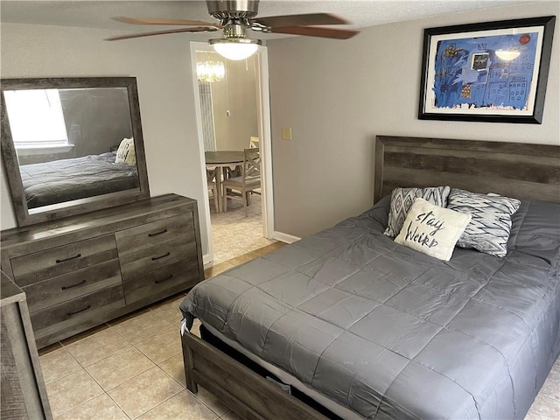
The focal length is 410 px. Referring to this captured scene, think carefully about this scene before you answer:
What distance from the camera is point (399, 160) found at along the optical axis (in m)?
3.27

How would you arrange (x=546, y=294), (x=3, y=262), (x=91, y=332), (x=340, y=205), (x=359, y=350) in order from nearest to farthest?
(x=359, y=350)
(x=546, y=294)
(x=3, y=262)
(x=91, y=332)
(x=340, y=205)

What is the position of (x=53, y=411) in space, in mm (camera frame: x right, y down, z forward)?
(-1235, 1101, 2234)

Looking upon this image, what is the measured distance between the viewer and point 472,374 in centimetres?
148

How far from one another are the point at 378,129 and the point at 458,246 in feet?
4.12

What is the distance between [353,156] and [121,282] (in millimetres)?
2167

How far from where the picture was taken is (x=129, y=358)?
8.71 ft

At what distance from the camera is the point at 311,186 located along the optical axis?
405 cm

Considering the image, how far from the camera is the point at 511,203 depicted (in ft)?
8.45

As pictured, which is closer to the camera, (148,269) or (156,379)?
(156,379)

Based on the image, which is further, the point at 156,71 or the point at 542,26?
the point at 156,71

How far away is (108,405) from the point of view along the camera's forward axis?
2.27m

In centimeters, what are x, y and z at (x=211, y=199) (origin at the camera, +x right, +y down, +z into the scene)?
(-105, -17, 626)

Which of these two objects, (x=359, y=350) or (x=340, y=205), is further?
(x=340, y=205)

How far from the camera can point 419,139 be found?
10.2 feet

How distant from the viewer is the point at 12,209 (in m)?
2.77

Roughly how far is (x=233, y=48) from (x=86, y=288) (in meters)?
1.97

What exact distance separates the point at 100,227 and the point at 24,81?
1.05m

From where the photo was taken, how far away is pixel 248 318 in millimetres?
1942

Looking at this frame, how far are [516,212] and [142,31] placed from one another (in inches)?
112

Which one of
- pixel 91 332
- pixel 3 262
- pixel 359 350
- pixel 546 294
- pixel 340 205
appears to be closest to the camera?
pixel 359 350

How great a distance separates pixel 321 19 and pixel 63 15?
1.65 meters

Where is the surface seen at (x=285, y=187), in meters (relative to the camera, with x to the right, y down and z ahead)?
(0.06, -0.23, 4.30)
